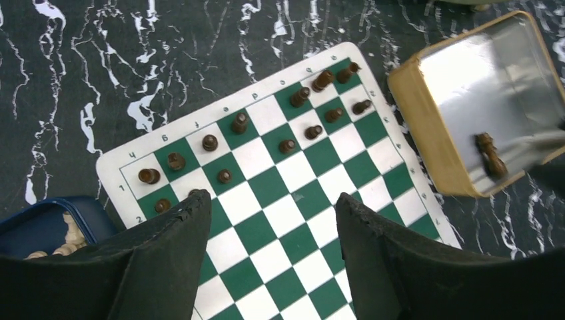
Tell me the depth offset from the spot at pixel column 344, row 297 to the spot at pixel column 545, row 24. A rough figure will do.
The gap is 10 cm.
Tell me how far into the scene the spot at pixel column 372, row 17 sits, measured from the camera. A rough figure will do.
That's 37 cm.
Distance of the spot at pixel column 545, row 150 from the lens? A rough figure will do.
Close to 37 cm.
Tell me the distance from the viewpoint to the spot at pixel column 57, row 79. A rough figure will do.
Somewhere near 29 cm.
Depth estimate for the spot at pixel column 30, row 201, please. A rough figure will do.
About 28 cm.
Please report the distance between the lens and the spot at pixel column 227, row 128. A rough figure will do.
I'd say 32 cm.
